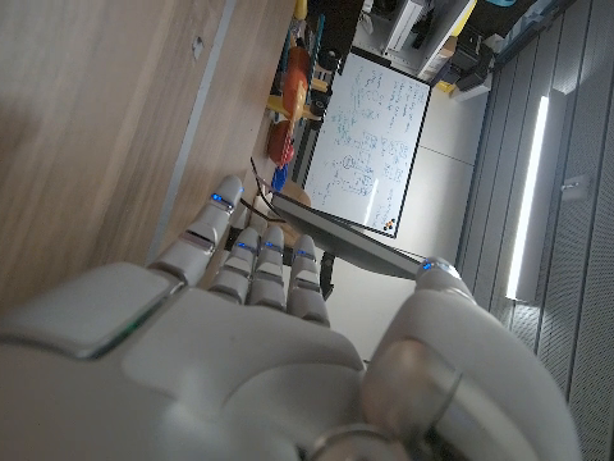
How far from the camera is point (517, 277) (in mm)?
1543

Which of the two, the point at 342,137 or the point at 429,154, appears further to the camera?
the point at 429,154

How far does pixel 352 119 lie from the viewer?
6.800 ft

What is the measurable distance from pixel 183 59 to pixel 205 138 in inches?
3.33

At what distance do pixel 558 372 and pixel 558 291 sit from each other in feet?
1.215

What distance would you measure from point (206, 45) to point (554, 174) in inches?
80.96

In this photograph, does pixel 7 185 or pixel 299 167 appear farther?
pixel 299 167

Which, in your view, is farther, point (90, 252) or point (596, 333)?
point (596, 333)

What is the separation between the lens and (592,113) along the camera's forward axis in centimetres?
144.9

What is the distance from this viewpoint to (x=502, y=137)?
6.981 ft

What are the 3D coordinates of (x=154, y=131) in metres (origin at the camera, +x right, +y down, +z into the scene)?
(-0.102, -0.061, 0.200)

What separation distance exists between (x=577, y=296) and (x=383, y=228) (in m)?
1.125

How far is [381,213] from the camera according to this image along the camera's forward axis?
2.068 meters

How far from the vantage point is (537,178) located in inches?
62.27

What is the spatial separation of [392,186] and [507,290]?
38.05 inches

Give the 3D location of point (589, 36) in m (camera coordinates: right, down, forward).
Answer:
(1.675, -1.062, 1.595)

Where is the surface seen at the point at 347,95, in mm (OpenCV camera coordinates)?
(300, -909, 2074)

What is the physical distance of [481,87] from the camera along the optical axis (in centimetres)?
221.4

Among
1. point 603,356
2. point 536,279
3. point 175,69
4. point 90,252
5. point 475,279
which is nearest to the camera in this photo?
point 90,252

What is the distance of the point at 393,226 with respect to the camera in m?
2.073

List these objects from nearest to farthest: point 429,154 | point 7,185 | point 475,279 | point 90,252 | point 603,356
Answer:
point 7,185, point 90,252, point 603,356, point 475,279, point 429,154

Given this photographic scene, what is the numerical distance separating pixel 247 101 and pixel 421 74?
2.248 meters

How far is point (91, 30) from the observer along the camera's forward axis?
0.435 ft
